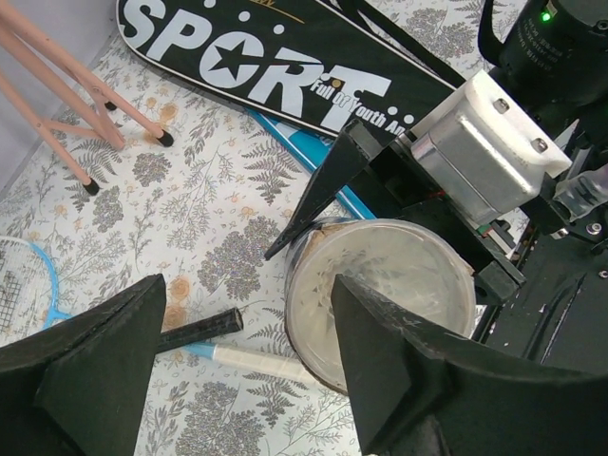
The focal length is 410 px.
### Robot, how far forward along the tool axis is the black-wrapped racket handle at <225, 323> from your fingertips in centimeters?
Roughly 15.5 centimetres.

### Q: lateral offset of the black-wrapped racket handle at <225, 323> from the end effector's fingertips. Measure in centimeters.
Something like 3.0 centimetres to the left.

